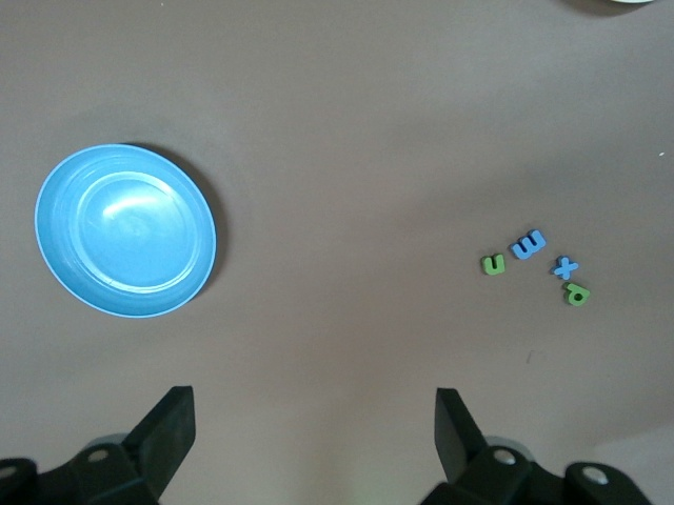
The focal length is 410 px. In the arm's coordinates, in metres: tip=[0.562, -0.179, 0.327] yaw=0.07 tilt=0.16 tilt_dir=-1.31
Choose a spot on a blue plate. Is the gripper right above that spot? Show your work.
Blue plate: pixel (124, 230)
Spot straight below the gripper: (322, 241)
Error right in the image ≈ -0.230 m
Error up in the image ≈ 0.020 m
Image right, in the arm's axes = (cos(yaw), sin(yaw)) = (cos(0.07), sin(0.07)) = (0.998, 0.070)
Image up, in the arm's axes = (-sin(yaw), cos(yaw)) = (-0.070, 0.998)
Move = error right · image right + error up · image up = -0.230 · (0.998, 0.070) + 0.020 · (-0.070, 0.998) = (-0.231, 0.004) m
Target = tip + move = (0.562, -0.179) + (-0.231, 0.004) = (0.331, -0.175) m
Distance to move = √((-0.231)² + 0.004²) = 0.231 m
Lined up (within 0.02 m)? 0.231 ≥ 0.02, so no
